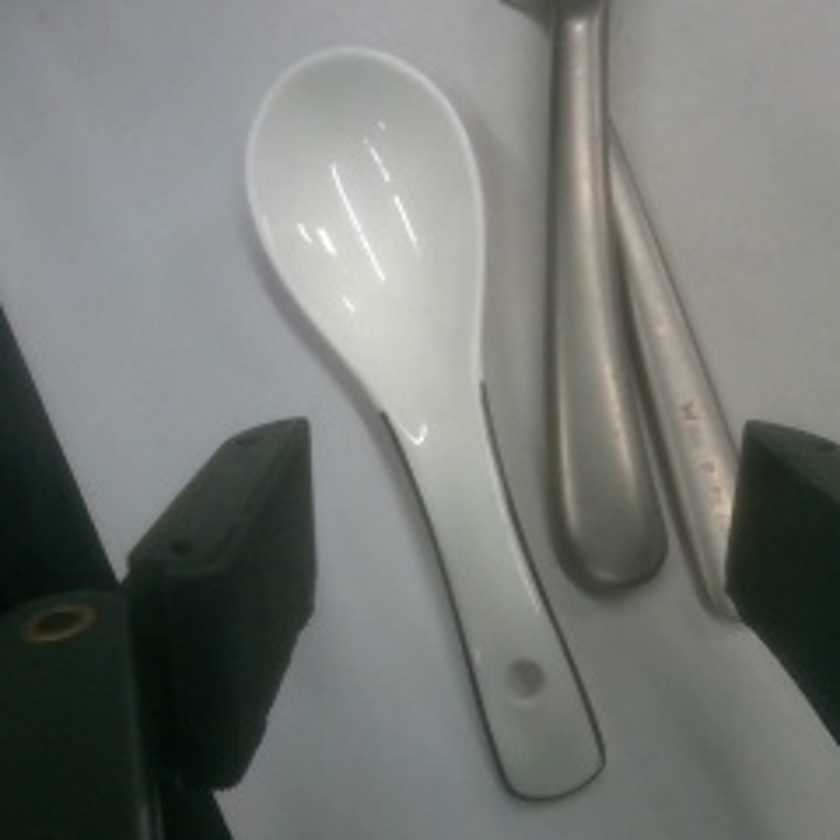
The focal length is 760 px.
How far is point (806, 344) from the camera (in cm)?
14.1
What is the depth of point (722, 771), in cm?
12.5
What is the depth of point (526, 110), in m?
0.16
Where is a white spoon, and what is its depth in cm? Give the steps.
Pixel: (365, 183)
Opposite edges: (325, 52), (538, 796)
Span in pixels = sqrt((538 - 325)^2 + (796 - 52)^2) = 774 px
Actual span: about 13.6 cm
Depth = focal length * actual span / span in pixels = 760 * 13.6 / 774 = 13.4 cm
